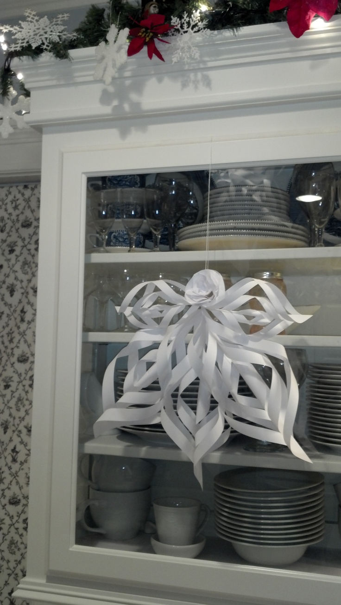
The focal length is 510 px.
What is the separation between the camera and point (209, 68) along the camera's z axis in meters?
0.99

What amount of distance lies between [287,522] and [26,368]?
903 mm

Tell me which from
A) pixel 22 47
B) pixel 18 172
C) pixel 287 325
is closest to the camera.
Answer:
pixel 287 325

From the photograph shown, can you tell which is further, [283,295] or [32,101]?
[32,101]

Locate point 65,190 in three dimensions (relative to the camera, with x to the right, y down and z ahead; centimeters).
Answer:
(-22, -23, 106)

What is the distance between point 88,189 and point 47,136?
0.15 m

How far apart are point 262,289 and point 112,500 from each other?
1.68 ft

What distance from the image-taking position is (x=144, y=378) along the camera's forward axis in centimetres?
95

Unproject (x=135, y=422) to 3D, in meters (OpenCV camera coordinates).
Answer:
(-0.06, 0.22, 0.95)

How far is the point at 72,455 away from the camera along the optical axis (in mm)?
1004

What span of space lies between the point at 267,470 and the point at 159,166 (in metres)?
0.61

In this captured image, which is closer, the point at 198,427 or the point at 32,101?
the point at 198,427

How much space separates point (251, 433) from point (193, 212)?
430mm

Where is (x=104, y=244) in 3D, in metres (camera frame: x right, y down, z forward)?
(-0.14, -0.12, 1.05)

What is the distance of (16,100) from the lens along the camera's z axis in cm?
164

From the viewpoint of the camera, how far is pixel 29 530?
101 cm

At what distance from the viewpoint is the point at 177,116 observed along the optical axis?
1015 mm

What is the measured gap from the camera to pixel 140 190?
104 cm

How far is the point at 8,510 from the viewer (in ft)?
4.89

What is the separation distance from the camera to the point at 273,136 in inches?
37.6

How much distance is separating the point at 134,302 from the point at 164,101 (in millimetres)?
397

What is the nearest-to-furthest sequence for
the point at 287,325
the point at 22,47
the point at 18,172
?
1. the point at 287,325
2. the point at 22,47
3. the point at 18,172
